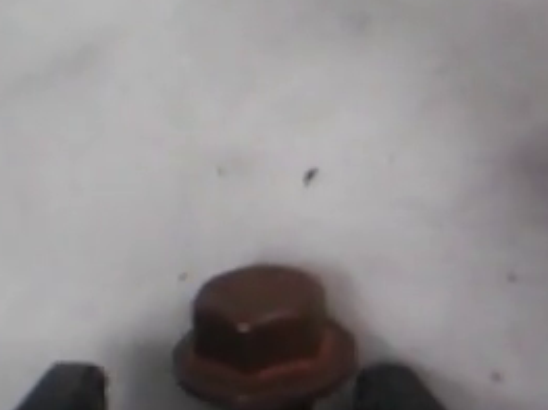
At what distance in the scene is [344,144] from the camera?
0.382 feet

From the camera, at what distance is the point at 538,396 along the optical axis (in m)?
0.120

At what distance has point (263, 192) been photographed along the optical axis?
0.120 meters

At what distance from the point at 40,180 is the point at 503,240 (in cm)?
5.6

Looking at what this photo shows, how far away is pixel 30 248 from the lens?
0.423 ft

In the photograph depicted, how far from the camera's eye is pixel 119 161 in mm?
123

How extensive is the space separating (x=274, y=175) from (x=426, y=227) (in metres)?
0.018

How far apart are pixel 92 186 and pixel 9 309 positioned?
2.1 cm

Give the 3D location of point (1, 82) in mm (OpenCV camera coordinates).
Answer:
(-33, -15, 123)

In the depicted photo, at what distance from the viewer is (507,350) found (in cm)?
11.9

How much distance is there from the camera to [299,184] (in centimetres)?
11.9

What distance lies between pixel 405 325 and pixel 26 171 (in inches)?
1.96

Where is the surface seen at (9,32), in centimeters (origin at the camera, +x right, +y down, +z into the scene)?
(-3.2, -2.1, 12.1)

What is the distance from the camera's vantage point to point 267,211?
0.396 ft

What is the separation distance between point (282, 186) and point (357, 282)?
0.047 ft

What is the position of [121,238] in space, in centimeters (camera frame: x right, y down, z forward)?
(-1.9, 0.4, 12.6)

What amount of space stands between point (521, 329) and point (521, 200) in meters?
0.015

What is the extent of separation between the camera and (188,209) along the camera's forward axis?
0.123 m
